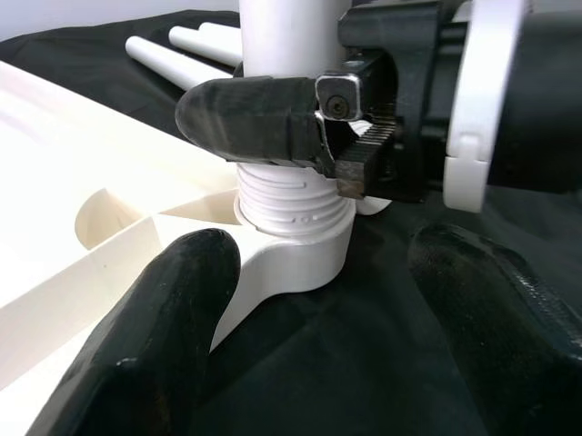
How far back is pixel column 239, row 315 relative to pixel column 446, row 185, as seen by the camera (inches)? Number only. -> 1.8
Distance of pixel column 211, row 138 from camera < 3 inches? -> No.
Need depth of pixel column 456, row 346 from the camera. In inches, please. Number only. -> 3.1
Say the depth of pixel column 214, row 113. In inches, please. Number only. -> 4.9
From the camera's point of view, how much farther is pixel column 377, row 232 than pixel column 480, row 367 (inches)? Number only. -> 4.6
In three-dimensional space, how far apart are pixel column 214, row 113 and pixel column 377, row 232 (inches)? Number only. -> 4.1
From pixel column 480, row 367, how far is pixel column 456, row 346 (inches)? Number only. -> 0.3
